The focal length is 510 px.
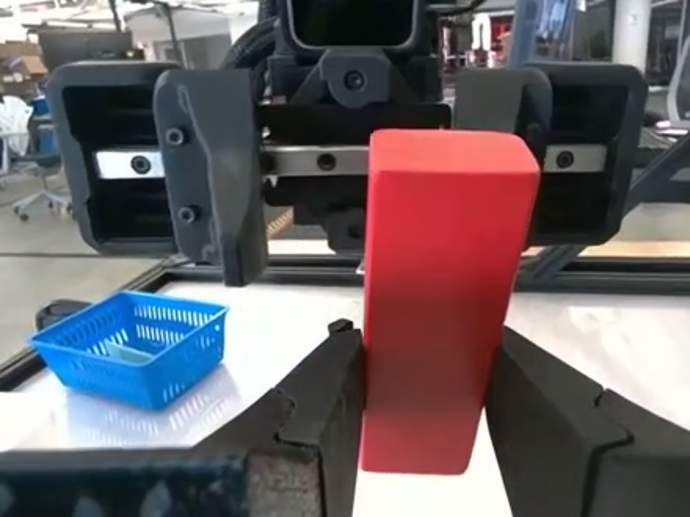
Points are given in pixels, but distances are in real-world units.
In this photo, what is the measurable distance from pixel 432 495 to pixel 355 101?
10.63 inches

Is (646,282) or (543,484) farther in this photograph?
(646,282)

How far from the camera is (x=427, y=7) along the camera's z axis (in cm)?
16.9

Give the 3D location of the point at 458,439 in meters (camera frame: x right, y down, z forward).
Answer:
(0.025, 0.040, 0.110)

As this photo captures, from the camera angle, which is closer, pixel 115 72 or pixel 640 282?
pixel 115 72

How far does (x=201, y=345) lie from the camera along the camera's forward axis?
0.48 meters

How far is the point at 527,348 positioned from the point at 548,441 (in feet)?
0.07

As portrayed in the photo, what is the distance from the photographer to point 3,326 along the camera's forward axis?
2.62m

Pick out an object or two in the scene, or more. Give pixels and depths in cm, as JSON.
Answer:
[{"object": "red bar block", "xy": [439, 290], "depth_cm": 9.2}]

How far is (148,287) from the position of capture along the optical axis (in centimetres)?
69.8

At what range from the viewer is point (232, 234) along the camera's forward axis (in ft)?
0.40

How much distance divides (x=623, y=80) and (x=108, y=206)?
17.5 cm

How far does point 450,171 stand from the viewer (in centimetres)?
8.0

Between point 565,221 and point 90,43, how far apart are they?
4565 mm

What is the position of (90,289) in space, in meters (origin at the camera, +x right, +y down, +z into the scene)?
(-1.442, 0.173, 2.971)

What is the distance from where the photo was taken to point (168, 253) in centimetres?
18.3

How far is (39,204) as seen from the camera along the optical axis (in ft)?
15.41

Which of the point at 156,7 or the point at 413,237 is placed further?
the point at 156,7
